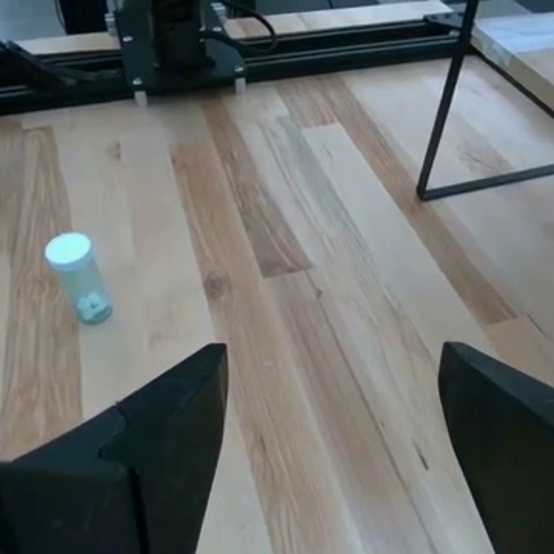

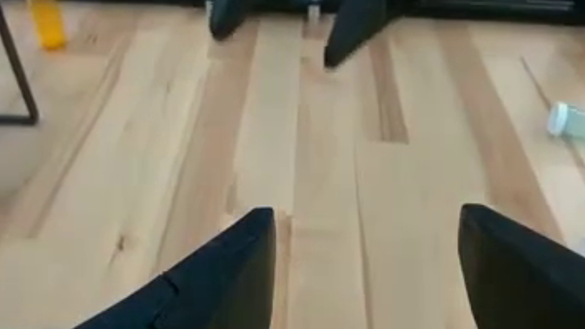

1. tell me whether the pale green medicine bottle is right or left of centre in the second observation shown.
Right.
